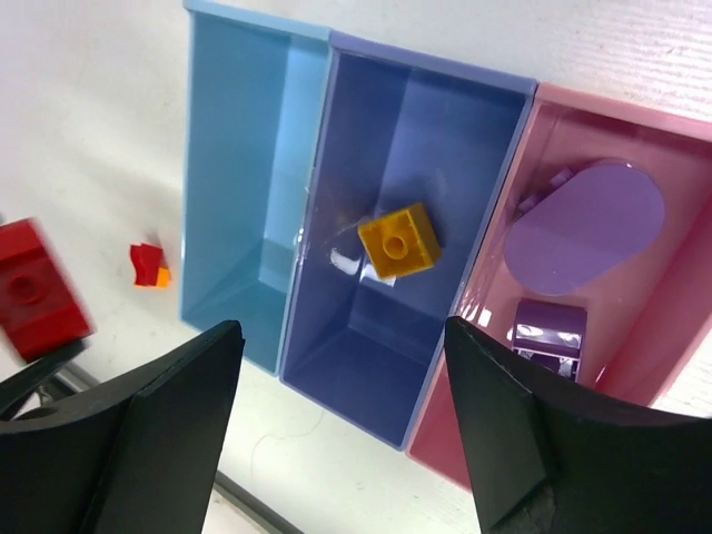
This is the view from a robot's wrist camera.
Considering only the image's vertical axis, the way the red lego near 42,317 lies from the periwinkle bin near 421,128 is down.
Moving the periwinkle bin near 421,128 over to the red lego near 42,317 requires a horizontal shift in the frame to the left.
To place the pink bin near 649,308 at the yellow lego near 402,245, the robot would have to move it horizontally to the left in the image.
Looking at the image, the periwinkle bin near 421,128 is positioned relative to the pink bin near 649,308 in this vertical direction: up.
The answer for where the periwinkle bin near 421,128 is vertically in the image relative to the yellow lego near 402,245 is up.
